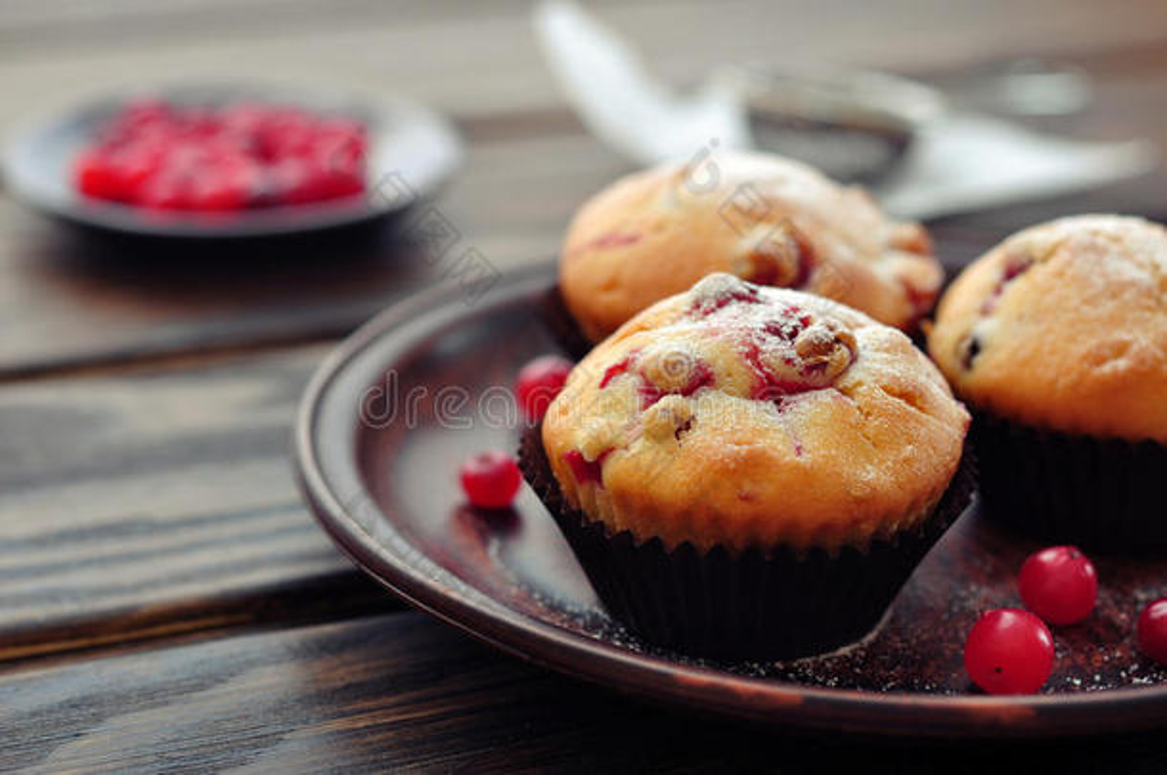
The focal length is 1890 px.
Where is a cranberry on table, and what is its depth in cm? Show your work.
Pixel: (1009, 653)
Edge pixels: (965, 649), (1053, 657)
Size in the image = sqrt((1053 - 965)^2 + (657 - 649)^2) = 88 px
Actual size ≈ 1.4 cm
Depth = focal length * actual size / size in the image = 1890 * 1.4 / 88 = 30.1 cm
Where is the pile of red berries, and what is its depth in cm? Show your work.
Pixel: (222, 157)
Edge pixels: (77, 157), (364, 154)
Size in the image = sqrt((364 - 77)^2 + (157 - 154)^2) = 287 px
Actual size ≈ 7.5 cm
Depth = focal length * actual size / size in the image = 1890 * 7.5 / 287 = 49.4 cm
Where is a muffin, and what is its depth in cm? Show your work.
Pixel: (750, 469)
Edge pixels: (528, 477), (965, 462)
Size in the image = sqrt((965 - 528)^2 + (477 - 462)^2) = 437 px
Actual size ≈ 7.2 cm
Depth = focal length * actual size / size in the image = 1890 * 7.2 / 437 = 31.1 cm
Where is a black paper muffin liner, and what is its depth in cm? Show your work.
Pixel: (745, 580)
Edge pixels: (584, 569), (898, 588)
Size in the image = sqrt((898 - 584)^2 + (588 - 569)^2) = 315 px
Actual size ≈ 5.2 cm
Depth = focal length * actual size / size in the image = 1890 * 5.2 / 315 = 31.2 cm
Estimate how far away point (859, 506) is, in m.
0.302
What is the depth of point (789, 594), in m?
0.308
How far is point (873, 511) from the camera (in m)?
0.304
